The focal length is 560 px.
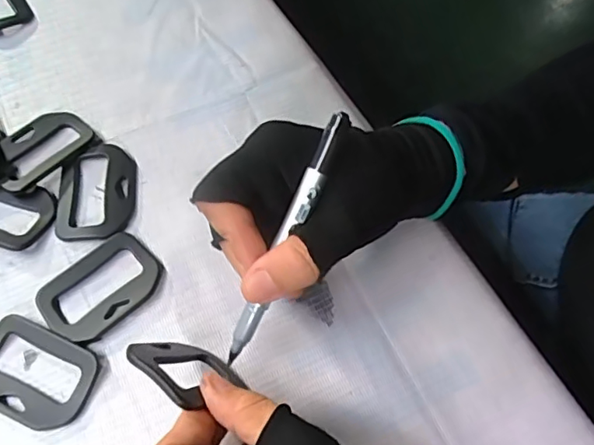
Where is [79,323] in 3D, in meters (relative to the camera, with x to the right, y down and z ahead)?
(-0.110, 0.051, 0.283)

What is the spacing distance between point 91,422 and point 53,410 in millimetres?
19

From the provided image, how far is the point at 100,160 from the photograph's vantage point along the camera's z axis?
32.9 cm

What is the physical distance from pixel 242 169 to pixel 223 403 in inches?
3.87

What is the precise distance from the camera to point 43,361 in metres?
0.28

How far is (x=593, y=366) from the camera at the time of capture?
1.173 feet

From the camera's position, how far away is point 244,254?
0.798 ft

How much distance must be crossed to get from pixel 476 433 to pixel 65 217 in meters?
0.24

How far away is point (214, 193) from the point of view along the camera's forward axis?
0.24 m

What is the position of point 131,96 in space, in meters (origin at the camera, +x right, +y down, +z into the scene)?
(-0.105, -0.079, 0.355)

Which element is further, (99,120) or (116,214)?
(99,120)

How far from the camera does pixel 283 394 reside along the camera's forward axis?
268 mm

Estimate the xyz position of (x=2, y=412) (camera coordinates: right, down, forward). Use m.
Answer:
(-0.138, 0.089, 0.263)

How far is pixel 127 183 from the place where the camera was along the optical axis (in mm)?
320

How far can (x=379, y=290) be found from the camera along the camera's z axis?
0.952 feet

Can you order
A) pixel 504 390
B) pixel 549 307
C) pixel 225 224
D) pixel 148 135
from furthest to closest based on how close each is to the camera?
pixel 549 307 → pixel 148 135 → pixel 504 390 → pixel 225 224

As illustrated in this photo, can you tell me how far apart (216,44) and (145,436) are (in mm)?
246

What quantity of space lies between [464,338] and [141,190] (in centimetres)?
19.4

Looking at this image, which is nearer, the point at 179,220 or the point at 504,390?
the point at 504,390

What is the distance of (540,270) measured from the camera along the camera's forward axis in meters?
0.45

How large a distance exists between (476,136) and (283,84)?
130mm

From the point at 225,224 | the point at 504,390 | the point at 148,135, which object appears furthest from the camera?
the point at 148,135
